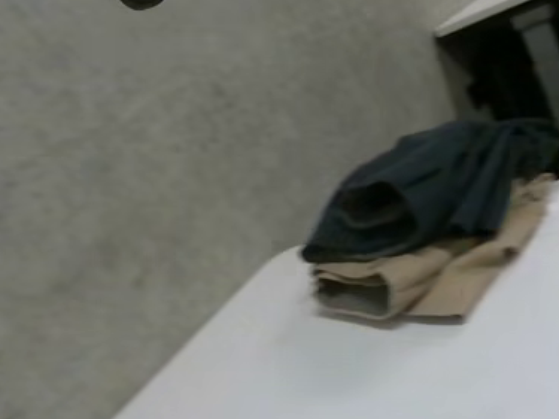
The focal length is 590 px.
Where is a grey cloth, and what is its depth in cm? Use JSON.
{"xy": [441, 185], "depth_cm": 56.3}
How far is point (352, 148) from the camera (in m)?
1.22
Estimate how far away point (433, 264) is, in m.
0.56
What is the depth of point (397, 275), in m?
0.54
